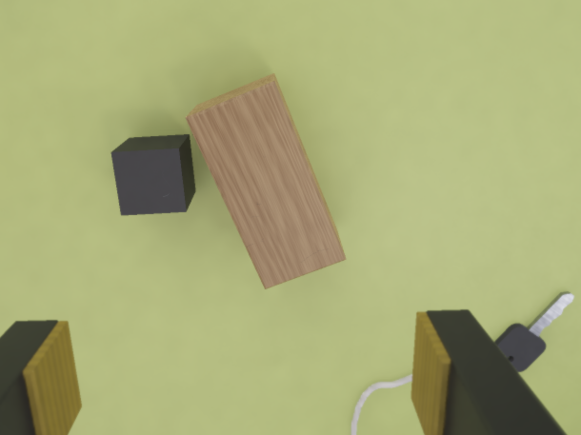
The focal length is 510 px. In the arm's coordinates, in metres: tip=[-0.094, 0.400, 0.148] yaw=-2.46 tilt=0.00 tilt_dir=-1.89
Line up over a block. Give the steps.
Block: at (267, 181)
Spot straight below the gripper: (259, 189)
Error right in the picture ≈ 0.004 m
Error up in the picture ≈ 0.003 m
Picture right, in the arm's axes = (cos(yaw), sin(yaw)) = (cos(-2.46), sin(-2.46)) = (-0.777, -0.630)
Picture up, in the arm's axes = (-sin(yaw), cos(yaw)) = (0.630, -0.777)
Move = error right * picture right + error up * picture up = 0.004 * (-0.777, -0.630) + 0.003 * (0.630, -0.777) = (-0.001, -0.005) m
Goal = tip + move = (-0.094, 0.400) + (-0.001, -0.005) = (-0.095, 0.395) m
Distance to move = sqrt((-0.001)^2 + (-0.005)^2) = 0.005 m
Lined up before moving (within 0.02 m)? 0.005 < 0.02, so yes
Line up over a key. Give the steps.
Key: at (529, 338)
Spot straight below the gripper: (259, 189)
Error right in the picture ≈ 0.144 m
Error up in the picture ≈ -0.100 m
Picture right, in the arm's axes = (cos(yaw), sin(yaw)) = (cos(-2.46), sin(-2.46)) = (-0.777, -0.630)
Picture up, in the arm's axes = (-sin(yaw), cos(yaw)) = (0.630, -0.777)
Move = error right * picture right + error up * picture up = 0.144 * (-0.777, -0.630) + (-0.100) * (0.630, -0.777) = (-0.175, -0.013) m
Goal = tip + move = (-0.094, 0.400) + (-0.175, -0.013) = (-0.269, 0.387) m
Distance to move = sqrt((-0.175)^2 + (-0.013)^2) = 0.175 m
Lined up before moving (within 0.02 m)? 0.175 >= 0.02, so no
